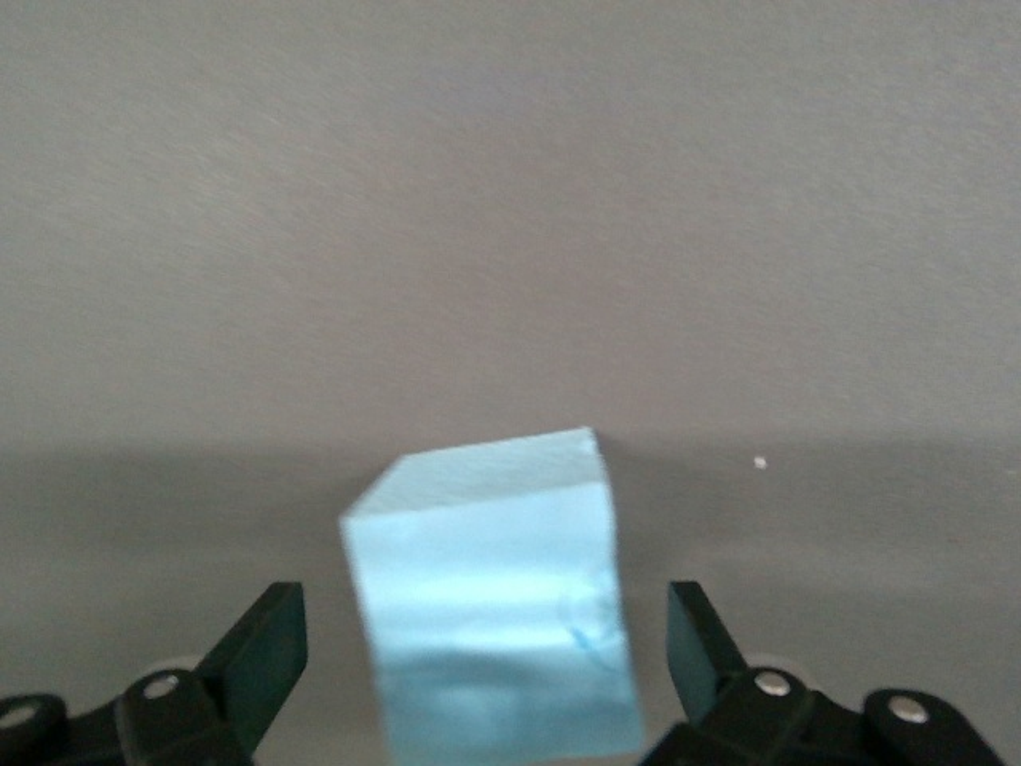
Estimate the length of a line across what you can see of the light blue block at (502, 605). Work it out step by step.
Real size ≈ 5.4 cm
Opposite edges: (365, 626), (617, 588)
Size in pixels = √((617 - 365)² + (626 - 588)²) = 255 px
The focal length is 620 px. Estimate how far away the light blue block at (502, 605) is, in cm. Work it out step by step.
Depth = focal length × real size / size in pixels = 620 × 5.4 / 255 = 13.1 cm
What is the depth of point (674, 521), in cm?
18.7
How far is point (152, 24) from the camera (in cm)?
17.5
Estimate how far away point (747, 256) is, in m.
0.177
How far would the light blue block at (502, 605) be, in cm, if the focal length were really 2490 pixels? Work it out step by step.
Depth = focal length × real size / size in pixels = 2490 × 5.4 / 255 = 52.7 cm
